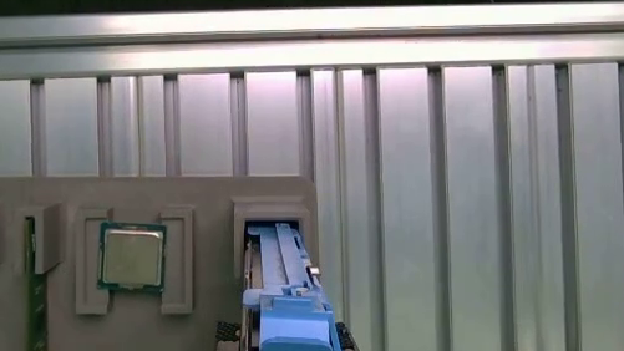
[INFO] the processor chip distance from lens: 11 inches
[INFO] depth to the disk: 5 inches
